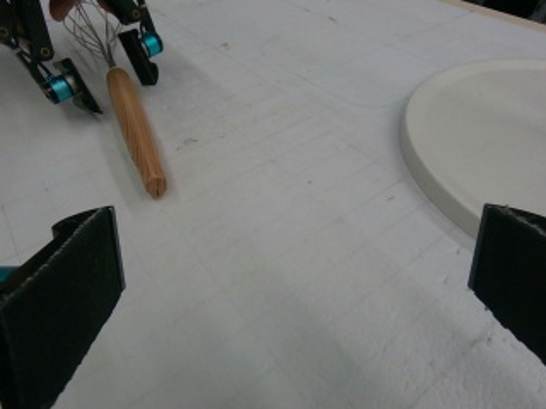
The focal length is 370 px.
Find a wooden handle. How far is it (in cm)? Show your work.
Position in the image: (137, 130)
Edge pixels: (123, 136), (149, 128)
Apparent span = √((149 − 123)² + (136 − 128)²) = 27 px
True span ≈ 1.7 cm
Depth = focal length × true span / apparent span = 370 × 1.7 / 27 = 23.3 cm
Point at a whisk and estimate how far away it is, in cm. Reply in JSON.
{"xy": [98, 45], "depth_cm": 34.6}
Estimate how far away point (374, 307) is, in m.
0.15
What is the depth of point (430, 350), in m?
0.14
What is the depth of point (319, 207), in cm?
19.5
